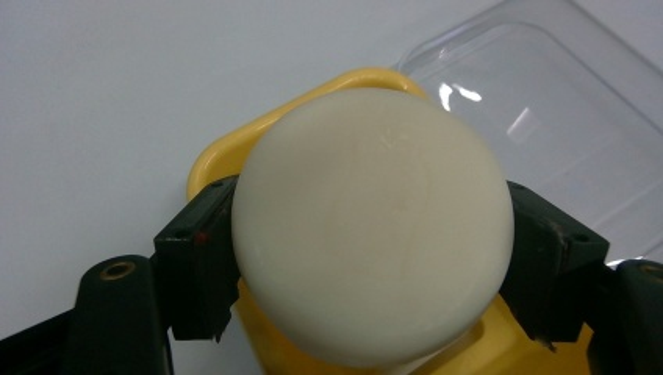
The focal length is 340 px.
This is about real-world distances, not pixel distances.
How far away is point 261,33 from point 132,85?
0.074 metres

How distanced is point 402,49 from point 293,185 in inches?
5.09

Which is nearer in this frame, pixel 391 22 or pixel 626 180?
pixel 626 180

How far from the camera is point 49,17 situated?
199 millimetres

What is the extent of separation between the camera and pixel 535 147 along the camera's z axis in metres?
0.153

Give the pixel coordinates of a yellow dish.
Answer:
(329,89)

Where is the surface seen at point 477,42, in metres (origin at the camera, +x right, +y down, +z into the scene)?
(0.076, -0.075, 0.175)

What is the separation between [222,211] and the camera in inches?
3.12

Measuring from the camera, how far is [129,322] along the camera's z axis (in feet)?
0.177

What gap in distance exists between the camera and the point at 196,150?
6.40 inches

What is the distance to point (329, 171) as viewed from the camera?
0.076 m

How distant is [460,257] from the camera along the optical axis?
6.9 cm

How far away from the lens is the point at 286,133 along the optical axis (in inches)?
3.25

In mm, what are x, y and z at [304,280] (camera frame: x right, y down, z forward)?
(-6, 19, 69)

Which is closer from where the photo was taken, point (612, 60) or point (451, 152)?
point (451, 152)

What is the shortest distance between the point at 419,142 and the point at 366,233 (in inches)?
0.98

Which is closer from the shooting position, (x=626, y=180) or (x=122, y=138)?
(x=626, y=180)

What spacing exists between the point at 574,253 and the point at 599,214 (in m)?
0.100
